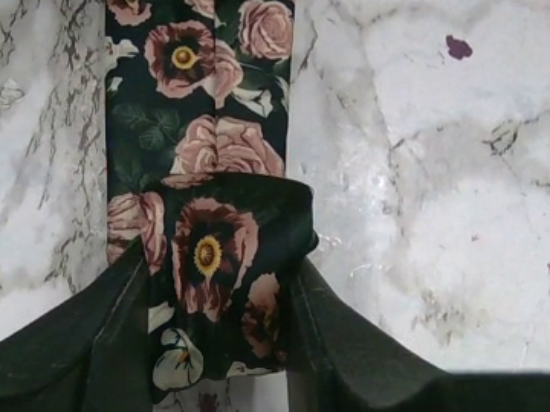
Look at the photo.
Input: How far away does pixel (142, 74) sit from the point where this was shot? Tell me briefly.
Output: Pixel (142, 74) lies at roughly 16.5 centimetres from the camera.
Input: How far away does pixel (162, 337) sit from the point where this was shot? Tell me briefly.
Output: Pixel (162, 337) lies at roughly 12.0 centimetres from the camera.
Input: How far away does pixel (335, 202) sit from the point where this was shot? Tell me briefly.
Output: Pixel (335, 202) lies at roughly 18.0 centimetres from the camera.
